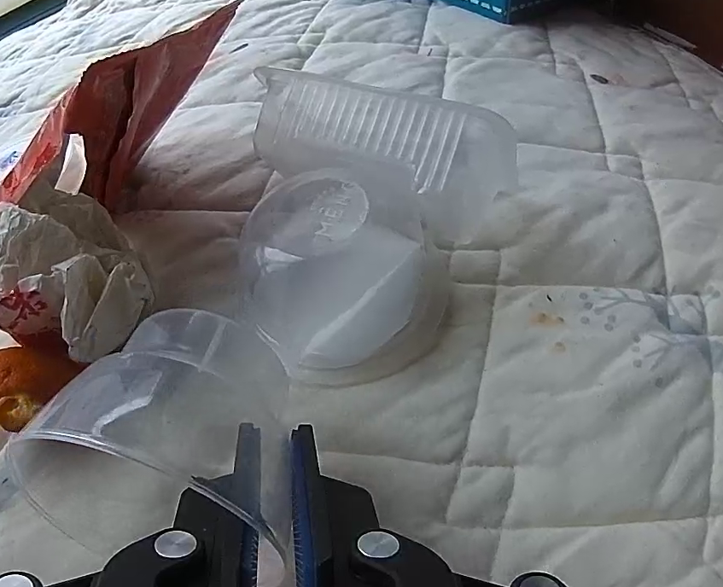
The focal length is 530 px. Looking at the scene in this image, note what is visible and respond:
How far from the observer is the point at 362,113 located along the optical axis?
149 millimetres

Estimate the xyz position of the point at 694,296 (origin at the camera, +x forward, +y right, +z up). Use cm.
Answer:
(15.5, 11.6, 0.0)

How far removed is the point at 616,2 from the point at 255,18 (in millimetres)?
253

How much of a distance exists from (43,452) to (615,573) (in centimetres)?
16.8

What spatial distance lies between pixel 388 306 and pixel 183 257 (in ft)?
0.271

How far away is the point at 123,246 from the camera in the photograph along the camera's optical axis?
0.531 feet

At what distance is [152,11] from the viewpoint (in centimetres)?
36.5

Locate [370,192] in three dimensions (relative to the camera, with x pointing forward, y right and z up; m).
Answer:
(0.149, 0.003, 0.029)

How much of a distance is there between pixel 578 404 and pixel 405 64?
0.194 m

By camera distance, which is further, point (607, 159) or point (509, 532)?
point (607, 159)

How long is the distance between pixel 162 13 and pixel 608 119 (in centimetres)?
33.7

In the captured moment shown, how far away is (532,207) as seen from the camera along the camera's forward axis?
18.5cm

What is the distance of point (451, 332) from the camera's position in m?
0.156

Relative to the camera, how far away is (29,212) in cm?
13.5

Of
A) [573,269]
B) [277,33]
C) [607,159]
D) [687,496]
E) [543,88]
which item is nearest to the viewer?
[687,496]

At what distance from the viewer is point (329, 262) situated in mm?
147

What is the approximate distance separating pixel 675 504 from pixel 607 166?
135 millimetres

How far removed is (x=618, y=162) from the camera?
19.9 cm

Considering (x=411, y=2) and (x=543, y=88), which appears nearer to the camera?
(x=543, y=88)

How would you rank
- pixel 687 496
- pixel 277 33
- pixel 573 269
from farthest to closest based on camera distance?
pixel 277 33 > pixel 573 269 > pixel 687 496

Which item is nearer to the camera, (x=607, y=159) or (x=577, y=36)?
(x=607, y=159)

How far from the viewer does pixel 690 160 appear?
0.198 m

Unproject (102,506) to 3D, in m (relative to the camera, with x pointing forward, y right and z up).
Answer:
(0.128, -0.072, -0.061)
